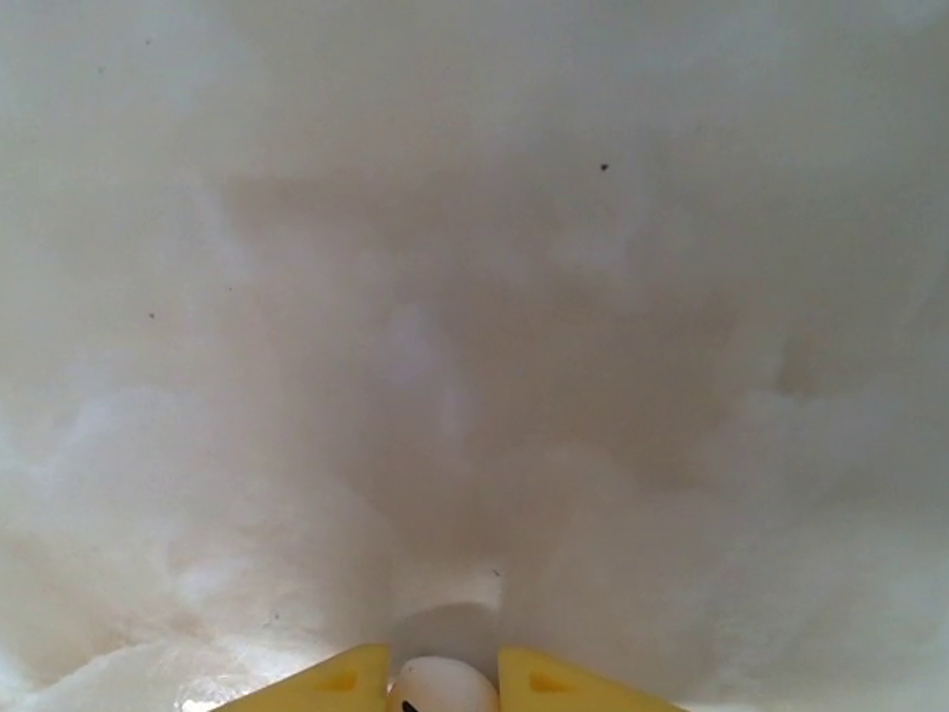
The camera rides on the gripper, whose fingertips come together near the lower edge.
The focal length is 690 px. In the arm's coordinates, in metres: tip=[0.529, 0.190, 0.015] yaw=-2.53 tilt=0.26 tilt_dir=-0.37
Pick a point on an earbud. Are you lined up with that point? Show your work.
Earbud: pixel (445, 707)
Going straight down, the gripper lands at: (447, 682)
Error right in the image ≈ 0.001 m
Error up in the image ≈ 0.001 m
Image right, in the arm's axes = (cos(yaw), sin(yaw)) = (cos(-2.53), sin(-2.53)) = (-0.819, -0.574)
Image up, in the arm's axes = (-sin(yaw), cos(yaw)) = (0.574, -0.819)
Move = error right · image right + error up · image up = 0.001 · (-0.819, -0.574) + 0.001 · (0.574, -0.819) = (0.000, -0.001) m
Goal = tip + move = (0.529, 0.190) + (0.000, -0.001) = (0.529, 0.189) m
Length of the move = √(0.000² + (-0.001)²) = 0.001 m
Lined up (within 0.02 m)? 0.001 < 0.02, so yes
